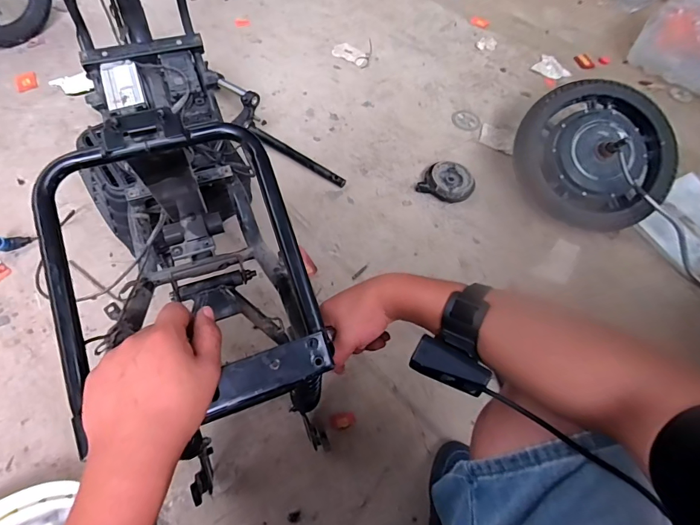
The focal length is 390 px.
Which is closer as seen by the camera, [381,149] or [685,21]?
[381,149]

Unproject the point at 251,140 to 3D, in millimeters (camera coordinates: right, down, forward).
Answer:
(-101, -125, 388)

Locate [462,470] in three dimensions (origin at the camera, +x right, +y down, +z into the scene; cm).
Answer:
(12.1, 22.8, 45.7)

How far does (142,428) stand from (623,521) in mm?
403

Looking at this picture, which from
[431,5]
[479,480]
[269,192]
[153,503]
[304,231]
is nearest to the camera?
[153,503]

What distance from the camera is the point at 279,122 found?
1.167 metres

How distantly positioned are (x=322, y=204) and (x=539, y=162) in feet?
1.979

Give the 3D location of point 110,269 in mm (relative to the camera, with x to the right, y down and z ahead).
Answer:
(-557, 14, 873)

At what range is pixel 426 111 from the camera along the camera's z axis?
130.0 cm

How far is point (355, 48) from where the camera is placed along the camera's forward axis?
1408 millimetres

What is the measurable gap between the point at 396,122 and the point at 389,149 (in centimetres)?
13.8

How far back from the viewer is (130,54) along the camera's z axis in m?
0.747

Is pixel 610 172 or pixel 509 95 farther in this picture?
pixel 509 95

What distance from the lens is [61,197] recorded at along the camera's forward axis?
98.2 centimetres

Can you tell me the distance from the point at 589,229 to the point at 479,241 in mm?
309

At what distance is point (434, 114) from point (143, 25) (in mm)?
882

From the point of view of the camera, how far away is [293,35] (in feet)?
4.603

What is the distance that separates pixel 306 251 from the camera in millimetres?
962

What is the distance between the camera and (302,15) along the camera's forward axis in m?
1.464

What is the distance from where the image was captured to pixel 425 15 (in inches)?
60.86

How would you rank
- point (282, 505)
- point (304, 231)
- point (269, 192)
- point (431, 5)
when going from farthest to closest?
point (431, 5)
point (304, 231)
point (282, 505)
point (269, 192)

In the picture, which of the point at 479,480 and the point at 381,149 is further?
the point at 381,149

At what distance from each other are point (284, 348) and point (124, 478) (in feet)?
0.466
